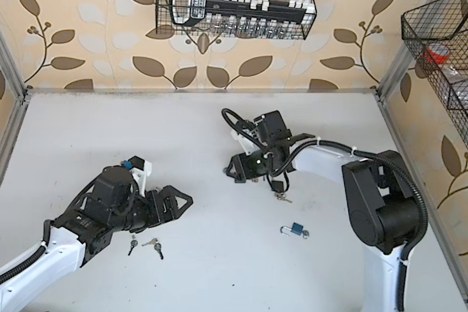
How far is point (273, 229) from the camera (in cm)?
92.5
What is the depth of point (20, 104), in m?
1.25
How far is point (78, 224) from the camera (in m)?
0.62
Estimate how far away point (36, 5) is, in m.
1.04
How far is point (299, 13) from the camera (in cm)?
84.1
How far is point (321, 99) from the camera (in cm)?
122.2
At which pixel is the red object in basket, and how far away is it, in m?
(437, 53), 0.898 m
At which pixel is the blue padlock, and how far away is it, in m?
(294, 229), 0.927 m
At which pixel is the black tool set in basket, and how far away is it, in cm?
(190, 2), 85.9 cm
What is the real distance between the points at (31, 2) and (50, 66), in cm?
22.7
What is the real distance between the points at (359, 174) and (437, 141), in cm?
61.4
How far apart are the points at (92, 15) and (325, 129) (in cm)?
74.8
